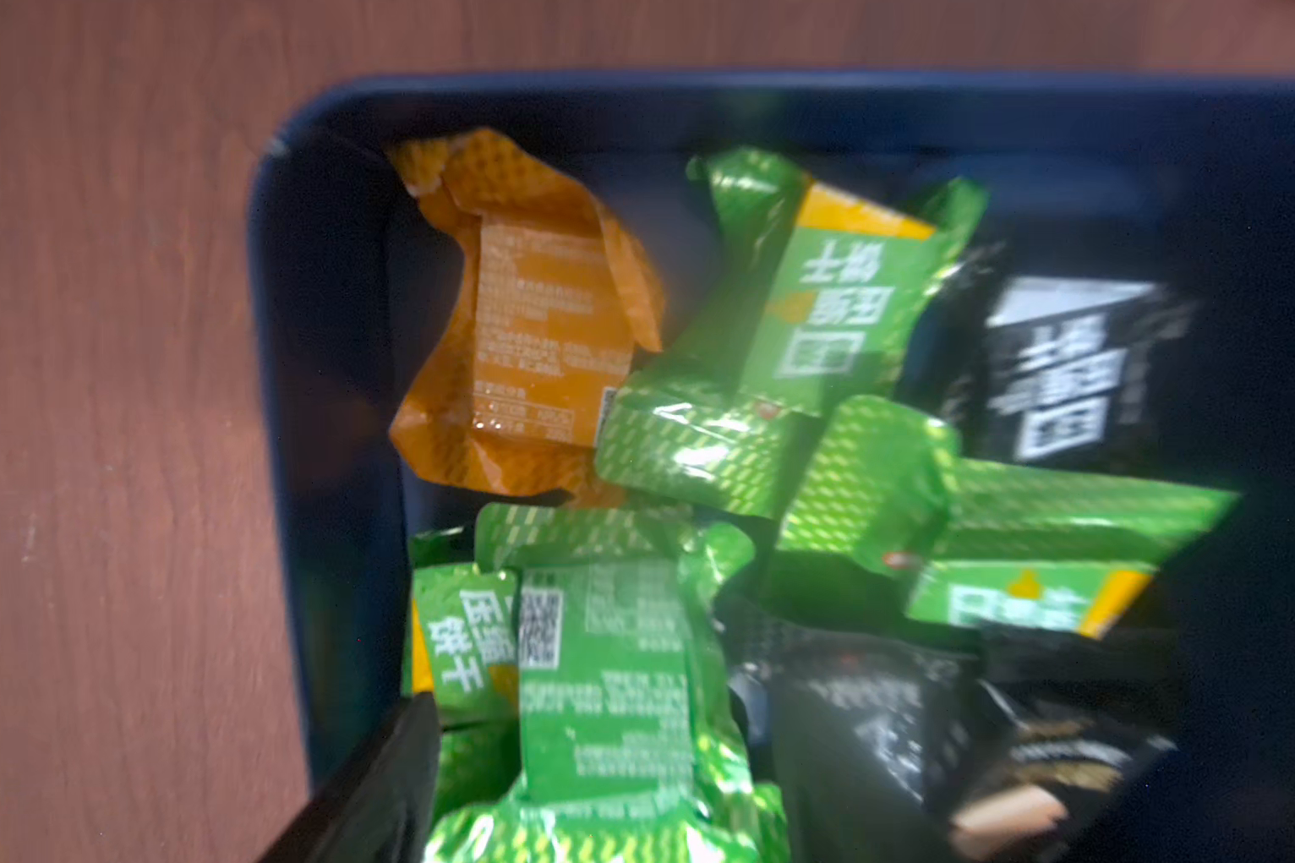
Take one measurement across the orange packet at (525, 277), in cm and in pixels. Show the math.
Actual size ~ 6.8 cm
Edges: (525, 153), (527, 494)
Apparent size = sqrt((527 - 525)**2 + (494 - 153)**2) = 341 px
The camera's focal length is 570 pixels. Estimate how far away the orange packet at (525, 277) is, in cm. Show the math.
Depth = focal length * actual size / apparent size = 570 * 6.8 / 341 = 11.4 cm
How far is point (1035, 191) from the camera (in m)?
0.136
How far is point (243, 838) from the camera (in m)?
0.165
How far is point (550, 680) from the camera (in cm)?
11.1
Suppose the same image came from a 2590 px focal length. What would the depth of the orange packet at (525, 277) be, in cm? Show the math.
Depth = focal length * actual size / apparent size = 2590 * 6.8 / 341 = 51.6 cm
